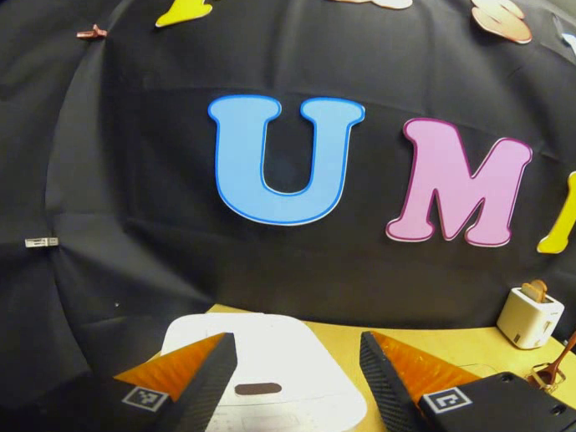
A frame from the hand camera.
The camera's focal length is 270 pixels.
> Of the two, the spot at column 165, row 138 and the spot at column 412, row 126, which is closest to the camera?
[a] the spot at column 165, row 138 [b] the spot at column 412, row 126
b
> What is the distance between the spot at column 385, row 201 and the spot at column 268, row 63, measured point to point?
[a] 43.4 centimeters [b] 67.1 centimeters
a
> Estimate depth: the spot at column 490, row 281.
[a] 35.0 centimeters [b] 87.9 centimeters [c] 139.3 centimeters [d] 55.5 centimeters
d
> How far is the spot at column 165, row 138 away from the spot at column 412, row 126?
[a] 84.6 centimeters [b] 56.4 centimeters
b
> What's the spatial distance between the spot at column 490, row 281 and the spot at column 350, row 196?
[a] 33.8 centimeters [b] 48.4 centimeters [c] 16.5 centimeters [d] 23.6 centimeters
b
